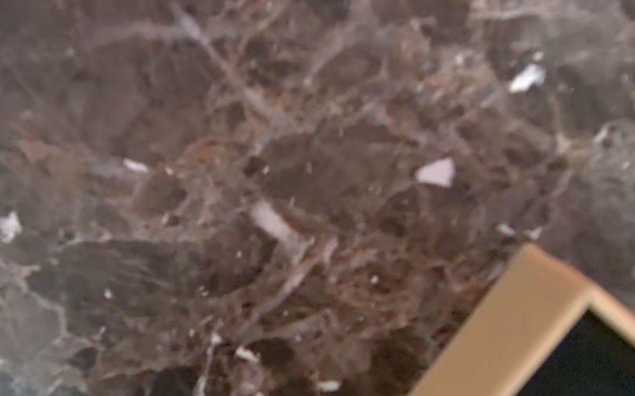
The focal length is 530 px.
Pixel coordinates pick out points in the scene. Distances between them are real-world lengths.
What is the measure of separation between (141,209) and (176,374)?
1.09 inches

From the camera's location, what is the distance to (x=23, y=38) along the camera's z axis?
82 millimetres

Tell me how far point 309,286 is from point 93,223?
38mm

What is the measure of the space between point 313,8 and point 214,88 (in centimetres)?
2.0

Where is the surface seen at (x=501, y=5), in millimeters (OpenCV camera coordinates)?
(29, -28, 95)

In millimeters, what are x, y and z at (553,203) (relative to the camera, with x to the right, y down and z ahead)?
(41, 2, 99)

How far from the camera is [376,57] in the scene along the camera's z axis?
0.302ft

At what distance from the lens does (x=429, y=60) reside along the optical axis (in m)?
0.09

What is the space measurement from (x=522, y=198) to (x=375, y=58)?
0.03 metres

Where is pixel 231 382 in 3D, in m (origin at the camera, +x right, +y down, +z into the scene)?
(-0.016, 0.031, 0.090)

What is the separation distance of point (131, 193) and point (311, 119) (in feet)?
0.10

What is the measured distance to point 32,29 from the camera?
82 millimetres

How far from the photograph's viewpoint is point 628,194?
0.10 m

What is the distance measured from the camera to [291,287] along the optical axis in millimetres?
91

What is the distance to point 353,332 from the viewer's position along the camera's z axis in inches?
3.70

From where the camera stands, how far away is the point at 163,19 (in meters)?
0.09

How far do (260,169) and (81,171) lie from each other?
0.03m

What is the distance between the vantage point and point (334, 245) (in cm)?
9.2
